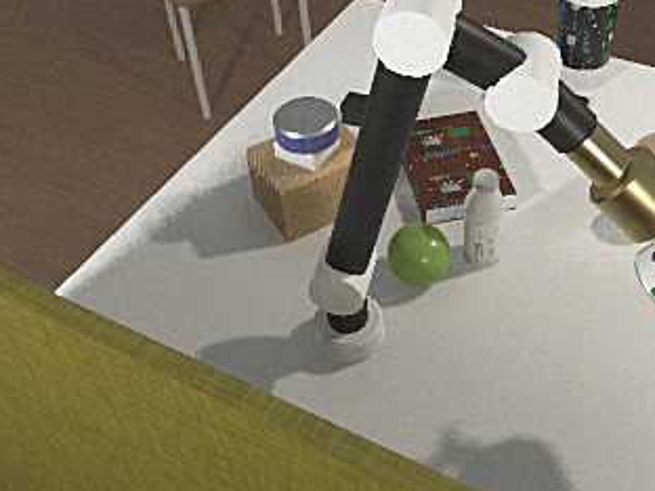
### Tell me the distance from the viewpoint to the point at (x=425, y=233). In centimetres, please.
Close to 103.9 cm.

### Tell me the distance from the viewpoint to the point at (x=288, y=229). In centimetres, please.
Close to 113.0 cm.

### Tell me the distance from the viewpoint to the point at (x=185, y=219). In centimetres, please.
Close to 119.7 cm.

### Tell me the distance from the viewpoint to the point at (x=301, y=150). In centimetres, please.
Close to 107.7 cm.

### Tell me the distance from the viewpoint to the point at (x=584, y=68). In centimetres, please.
Close to 128.6 cm.

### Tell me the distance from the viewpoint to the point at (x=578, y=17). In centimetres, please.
Close to 122.7 cm.

